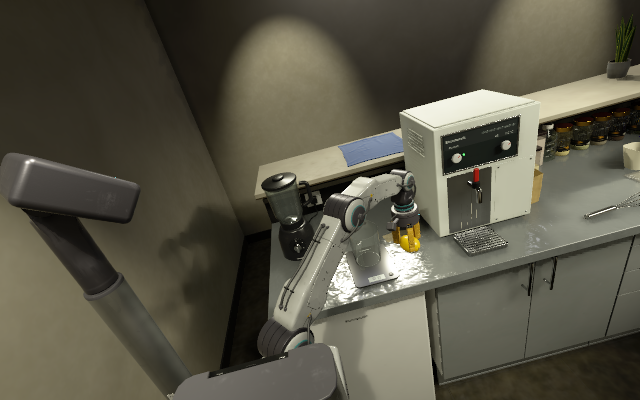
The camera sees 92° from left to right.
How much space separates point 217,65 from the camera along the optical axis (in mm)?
2492

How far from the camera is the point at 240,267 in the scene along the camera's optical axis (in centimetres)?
278.3

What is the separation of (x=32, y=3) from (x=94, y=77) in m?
0.317

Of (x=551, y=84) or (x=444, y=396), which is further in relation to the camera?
(x=551, y=84)

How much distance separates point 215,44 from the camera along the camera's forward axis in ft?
7.956

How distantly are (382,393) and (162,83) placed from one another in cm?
233.7

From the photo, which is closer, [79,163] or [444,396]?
[79,163]

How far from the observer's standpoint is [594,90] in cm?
160.3

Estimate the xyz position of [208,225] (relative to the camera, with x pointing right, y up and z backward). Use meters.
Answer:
(-0.841, -0.192, -2.328)

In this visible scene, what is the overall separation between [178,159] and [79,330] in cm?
132.3

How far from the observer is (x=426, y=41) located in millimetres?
2597

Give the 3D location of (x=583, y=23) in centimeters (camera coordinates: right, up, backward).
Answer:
(229.1, 153.5, -268.2)

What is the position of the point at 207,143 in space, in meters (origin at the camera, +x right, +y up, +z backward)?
(-1.005, 0.505, -2.756)

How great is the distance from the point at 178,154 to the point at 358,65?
1.619 meters

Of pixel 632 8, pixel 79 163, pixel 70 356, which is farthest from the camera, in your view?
pixel 632 8

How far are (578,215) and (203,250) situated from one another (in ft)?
6.713

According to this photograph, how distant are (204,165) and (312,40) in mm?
1355

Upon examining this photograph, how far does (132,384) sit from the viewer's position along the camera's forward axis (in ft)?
3.816

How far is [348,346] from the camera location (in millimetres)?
1238

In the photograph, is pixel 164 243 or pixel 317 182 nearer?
pixel 317 182

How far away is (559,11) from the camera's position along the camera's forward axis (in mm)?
2616

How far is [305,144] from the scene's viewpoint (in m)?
2.866

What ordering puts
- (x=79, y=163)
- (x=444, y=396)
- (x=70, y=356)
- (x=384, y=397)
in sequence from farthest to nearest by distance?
(x=444, y=396)
(x=384, y=397)
(x=79, y=163)
(x=70, y=356)
